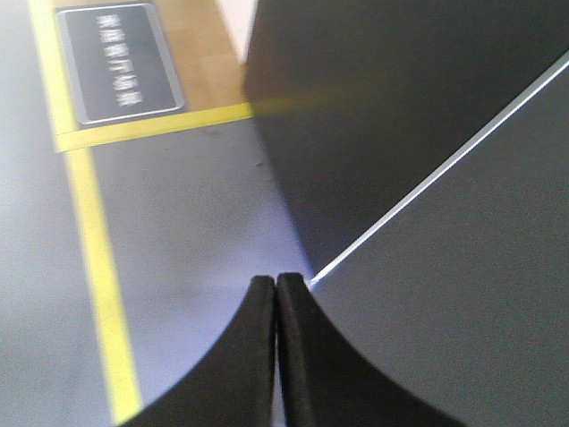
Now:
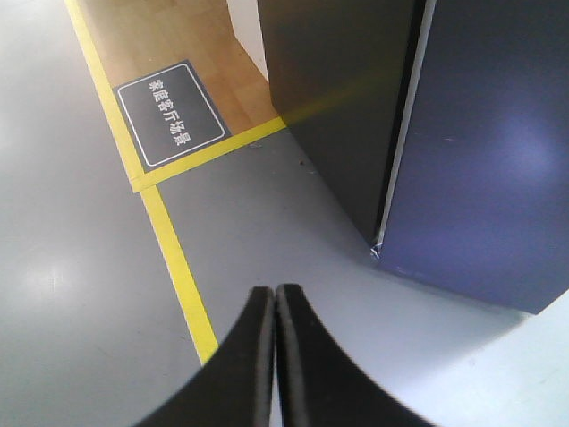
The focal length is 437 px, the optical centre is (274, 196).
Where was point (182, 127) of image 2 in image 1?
[134, 83]
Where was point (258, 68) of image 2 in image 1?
[231, 36]
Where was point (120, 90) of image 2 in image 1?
[62, 14]
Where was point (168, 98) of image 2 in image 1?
[122, 41]
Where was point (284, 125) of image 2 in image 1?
[250, 115]
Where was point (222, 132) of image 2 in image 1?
[178, 104]
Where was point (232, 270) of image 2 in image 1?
[163, 271]
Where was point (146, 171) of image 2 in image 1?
[78, 128]
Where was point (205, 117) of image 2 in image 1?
[161, 80]
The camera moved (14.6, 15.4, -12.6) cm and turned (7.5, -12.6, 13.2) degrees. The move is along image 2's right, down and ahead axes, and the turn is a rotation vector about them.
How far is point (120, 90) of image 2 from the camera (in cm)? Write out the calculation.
Same point in image 1: (62, 14)
Lens distortion: small
Corrected for the turn = (62, 14) rotated by (-7.5, 12.6, -13.2) degrees = (151, 125)
Shift in y = 125 - 90 = 35 px
Pixels from centre = 125 - 196 = -71 px
Depth = (focal length · move down - pixels from centre · move ahead) / shift = (437 · 15.4 - (-71) · (-12.6)) / 35 = (6729.8 - 894.6) / 35 = 5835.2 / 35 = 166.7 cm
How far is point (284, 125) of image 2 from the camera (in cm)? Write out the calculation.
Same point in image 1: (250, 115)
Lens distortion: small
Corrected for the turn = (250, 115) rotated by (-7.5, 12.6, -13.2) degrees = (334, 169)
Shift in x = 334 - 284 = 50 px
Pixels from centre = 334 - 274 = 60 px
Depth = (focal length · move right - pixels from centre · move ahead) / shift = (437 · 14.6 - 60 · (-12.6)) / 50 = (6380.2 - (-756)) / 50 = 7136.2 / 50 = 142.7 cm
